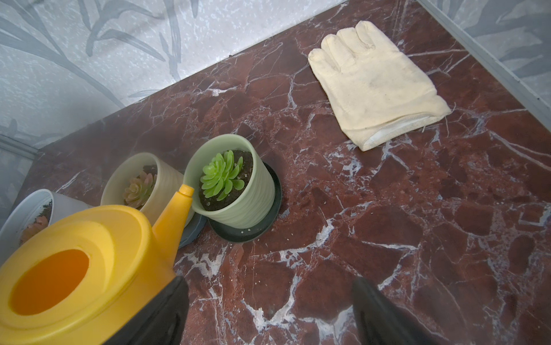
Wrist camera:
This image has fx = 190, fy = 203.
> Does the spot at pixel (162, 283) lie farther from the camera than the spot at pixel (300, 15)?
No.
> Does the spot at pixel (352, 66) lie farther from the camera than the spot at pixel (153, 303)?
Yes.
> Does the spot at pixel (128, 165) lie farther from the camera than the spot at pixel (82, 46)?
No.
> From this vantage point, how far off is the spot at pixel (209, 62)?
533mm.
